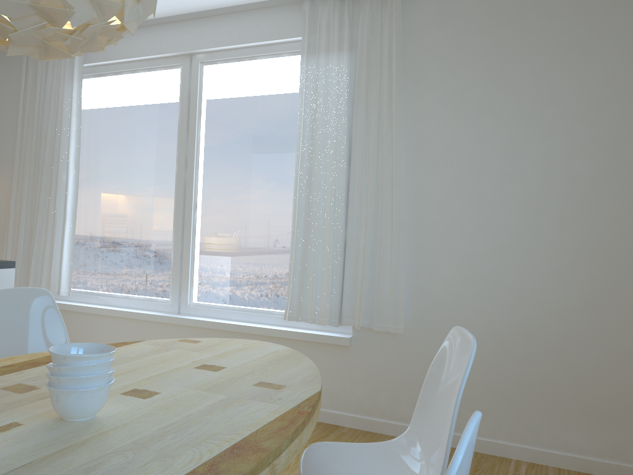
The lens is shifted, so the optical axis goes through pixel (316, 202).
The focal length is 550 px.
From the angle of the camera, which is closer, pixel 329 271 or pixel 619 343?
pixel 619 343

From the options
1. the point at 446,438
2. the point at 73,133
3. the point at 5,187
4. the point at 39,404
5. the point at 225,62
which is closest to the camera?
the point at 39,404

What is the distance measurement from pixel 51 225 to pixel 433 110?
3.09 meters

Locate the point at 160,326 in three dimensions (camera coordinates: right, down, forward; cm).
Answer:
(-113, 90, 396)

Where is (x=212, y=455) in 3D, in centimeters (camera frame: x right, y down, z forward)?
(-21, 51, 110)

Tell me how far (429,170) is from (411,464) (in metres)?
1.85

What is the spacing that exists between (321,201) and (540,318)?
1403 mm

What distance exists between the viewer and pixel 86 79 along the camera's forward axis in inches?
179

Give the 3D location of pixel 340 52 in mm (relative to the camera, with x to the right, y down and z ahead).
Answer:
(150, -947, 3441)

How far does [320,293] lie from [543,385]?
1.32 m

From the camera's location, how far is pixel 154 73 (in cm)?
425

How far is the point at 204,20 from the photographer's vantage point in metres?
3.96

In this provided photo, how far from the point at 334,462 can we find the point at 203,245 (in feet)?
8.06

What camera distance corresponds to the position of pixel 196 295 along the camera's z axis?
396 centimetres

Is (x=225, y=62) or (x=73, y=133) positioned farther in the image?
(x=73, y=133)

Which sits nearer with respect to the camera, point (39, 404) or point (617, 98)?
point (39, 404)

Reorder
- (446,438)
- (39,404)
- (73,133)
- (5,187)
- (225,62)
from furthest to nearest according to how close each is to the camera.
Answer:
(5,187)
(73,133)
(225,62)
(446,438)
(39,404)

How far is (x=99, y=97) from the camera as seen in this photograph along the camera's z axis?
14.6 ft

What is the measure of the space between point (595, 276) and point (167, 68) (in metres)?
3.23

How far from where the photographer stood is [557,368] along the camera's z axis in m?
2.88

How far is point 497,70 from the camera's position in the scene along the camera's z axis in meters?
3.10

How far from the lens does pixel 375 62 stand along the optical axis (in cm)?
334

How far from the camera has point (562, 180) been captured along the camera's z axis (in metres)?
2.93
